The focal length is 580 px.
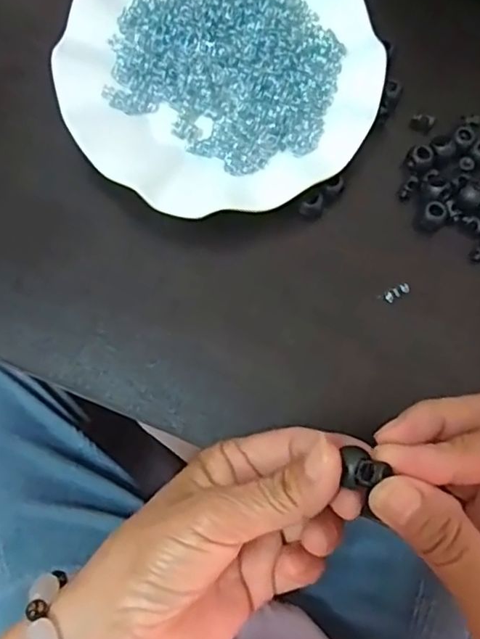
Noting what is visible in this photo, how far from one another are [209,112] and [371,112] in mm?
94

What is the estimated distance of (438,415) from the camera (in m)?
0.220

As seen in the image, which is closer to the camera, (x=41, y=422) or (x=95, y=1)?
(x=95, y=1)

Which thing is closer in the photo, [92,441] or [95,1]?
[95,1]

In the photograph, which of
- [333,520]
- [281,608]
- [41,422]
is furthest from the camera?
[41,422]

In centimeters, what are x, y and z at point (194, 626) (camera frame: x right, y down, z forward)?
(-1.8, 12.2, 23.2)

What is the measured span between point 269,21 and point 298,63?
1.26 inches

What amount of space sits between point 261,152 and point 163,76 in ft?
0.254

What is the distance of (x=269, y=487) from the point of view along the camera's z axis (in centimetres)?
21.9

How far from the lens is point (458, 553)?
194 mm

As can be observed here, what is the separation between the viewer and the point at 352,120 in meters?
0.328

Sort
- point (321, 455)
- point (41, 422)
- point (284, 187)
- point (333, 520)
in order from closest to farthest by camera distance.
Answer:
point (321, 455)
point (333, 520)
point (284, 187)
point (41, 422)

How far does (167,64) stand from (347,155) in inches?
4.77

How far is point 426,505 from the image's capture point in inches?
7.86

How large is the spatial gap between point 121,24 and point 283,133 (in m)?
0.119

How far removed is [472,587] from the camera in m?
0.190

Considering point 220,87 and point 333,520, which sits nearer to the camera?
point 333,520

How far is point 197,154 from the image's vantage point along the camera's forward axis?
33.7 centimetres

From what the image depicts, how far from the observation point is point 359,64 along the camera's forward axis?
336 mm

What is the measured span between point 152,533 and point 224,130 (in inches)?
8.87

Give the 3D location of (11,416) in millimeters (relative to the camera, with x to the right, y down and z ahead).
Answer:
(-200, 85, 513)

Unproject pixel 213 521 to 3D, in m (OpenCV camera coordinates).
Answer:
(-0.010, 0.075, 0.216)

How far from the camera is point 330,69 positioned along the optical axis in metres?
0.339
